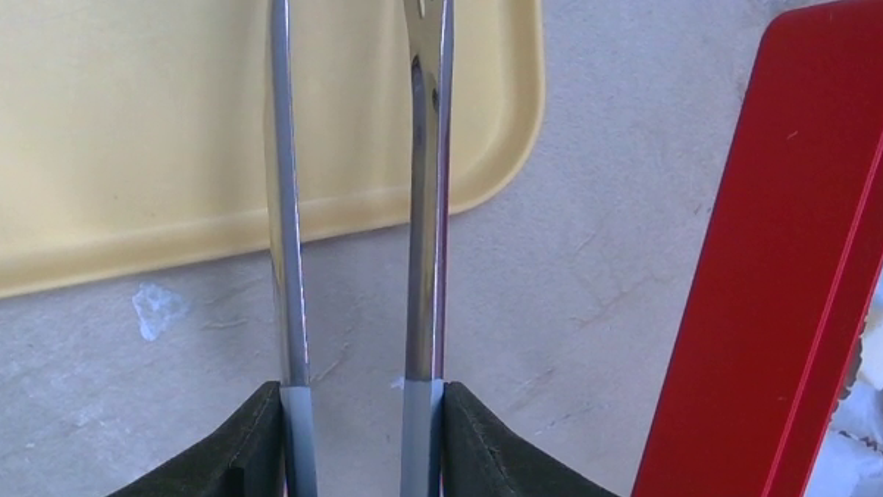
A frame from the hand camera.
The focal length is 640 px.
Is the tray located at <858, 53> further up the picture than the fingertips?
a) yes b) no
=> a) yes
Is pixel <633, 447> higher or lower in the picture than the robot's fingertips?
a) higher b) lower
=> b) lower
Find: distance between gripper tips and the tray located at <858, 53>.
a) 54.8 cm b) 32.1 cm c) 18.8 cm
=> c) 18.8 cm
